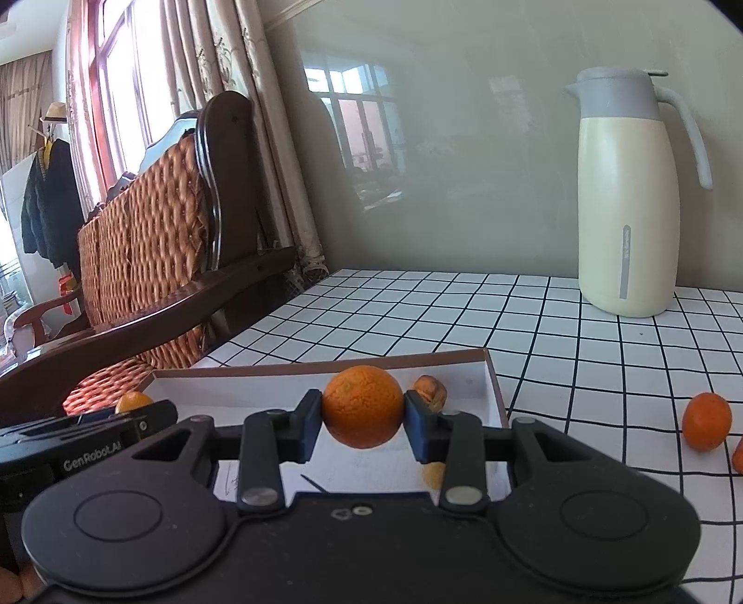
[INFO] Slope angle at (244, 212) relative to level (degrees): 89
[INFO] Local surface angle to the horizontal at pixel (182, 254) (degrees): 70
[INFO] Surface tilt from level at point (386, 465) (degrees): 3
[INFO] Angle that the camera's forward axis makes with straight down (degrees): 67
